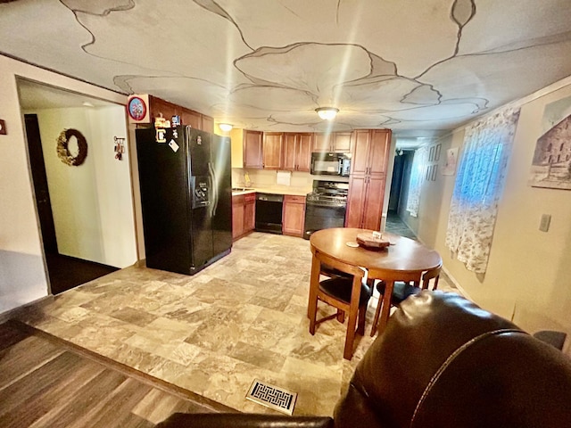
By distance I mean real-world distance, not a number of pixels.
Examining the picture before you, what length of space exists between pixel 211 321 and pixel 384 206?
451cm

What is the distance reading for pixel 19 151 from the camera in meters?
2.03

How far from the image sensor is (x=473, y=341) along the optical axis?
576mm

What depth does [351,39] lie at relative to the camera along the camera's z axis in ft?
4.62

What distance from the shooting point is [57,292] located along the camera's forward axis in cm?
257

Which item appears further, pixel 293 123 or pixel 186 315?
pixel 293 123

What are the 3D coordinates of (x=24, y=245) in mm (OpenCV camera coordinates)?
(-2323, 282, 2129)

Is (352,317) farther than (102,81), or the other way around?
(102,81)

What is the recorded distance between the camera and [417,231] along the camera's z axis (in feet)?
17.9

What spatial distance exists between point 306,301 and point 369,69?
7.30ft

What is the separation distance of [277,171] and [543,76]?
4275 millimetres

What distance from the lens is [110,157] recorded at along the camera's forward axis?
9.91ft

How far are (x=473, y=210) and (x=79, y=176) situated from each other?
5.00m

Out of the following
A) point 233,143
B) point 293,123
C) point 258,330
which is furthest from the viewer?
point 233,143

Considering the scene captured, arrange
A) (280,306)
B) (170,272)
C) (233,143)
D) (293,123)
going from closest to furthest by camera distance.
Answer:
(280,306), (170,272), (293,123), (233,143)

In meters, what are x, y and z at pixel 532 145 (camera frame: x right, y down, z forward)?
(2.11, -0.59, 2.05)

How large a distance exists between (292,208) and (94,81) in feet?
11.3

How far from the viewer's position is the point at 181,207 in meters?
2.89

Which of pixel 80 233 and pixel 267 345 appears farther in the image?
pixel 80 233

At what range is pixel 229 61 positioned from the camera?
1.79 metres

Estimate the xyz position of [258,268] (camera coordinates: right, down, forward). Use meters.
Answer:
(-0.38, 0.77, 3.36)

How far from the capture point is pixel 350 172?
4.53m

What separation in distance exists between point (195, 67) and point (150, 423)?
2393 mm
